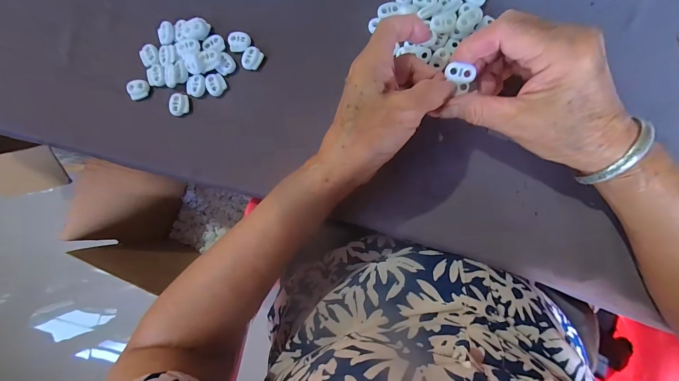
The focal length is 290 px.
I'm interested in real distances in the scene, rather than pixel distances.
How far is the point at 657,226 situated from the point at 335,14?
42.0 cm

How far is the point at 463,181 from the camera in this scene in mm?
266

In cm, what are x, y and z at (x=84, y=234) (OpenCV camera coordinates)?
(-51.2, 8.9, 58.8)

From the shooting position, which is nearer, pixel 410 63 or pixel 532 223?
pixel 410 63

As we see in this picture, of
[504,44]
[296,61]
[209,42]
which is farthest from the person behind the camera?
[296,61]

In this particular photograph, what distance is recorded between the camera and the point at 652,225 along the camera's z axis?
202mm

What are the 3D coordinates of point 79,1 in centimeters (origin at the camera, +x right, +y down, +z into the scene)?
(-28.9, -21.0, 32.4)

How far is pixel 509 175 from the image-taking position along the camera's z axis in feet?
0.858

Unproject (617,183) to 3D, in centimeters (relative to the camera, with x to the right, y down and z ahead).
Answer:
(19.2, -0.5, 20.2)

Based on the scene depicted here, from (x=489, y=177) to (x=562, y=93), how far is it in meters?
0.095

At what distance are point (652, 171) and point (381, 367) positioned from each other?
0.215 meters

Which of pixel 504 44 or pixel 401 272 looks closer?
pixel 504 44

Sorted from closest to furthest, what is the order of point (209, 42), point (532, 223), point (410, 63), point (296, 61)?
point (410, 63) → point (532, 223) → point (209, 42) → point (296, 61)

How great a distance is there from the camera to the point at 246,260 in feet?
0.735

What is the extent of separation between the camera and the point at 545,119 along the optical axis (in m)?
0.194

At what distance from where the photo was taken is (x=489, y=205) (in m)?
0.267

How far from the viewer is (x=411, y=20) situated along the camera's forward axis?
226 millimetres

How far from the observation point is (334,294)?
0.286 meters

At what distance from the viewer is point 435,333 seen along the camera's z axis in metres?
0.222

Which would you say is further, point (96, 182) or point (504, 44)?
point (96, 182)

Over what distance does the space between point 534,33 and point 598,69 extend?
44mm

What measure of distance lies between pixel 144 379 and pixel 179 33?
30.1cm

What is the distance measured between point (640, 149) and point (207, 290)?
1.041 ft
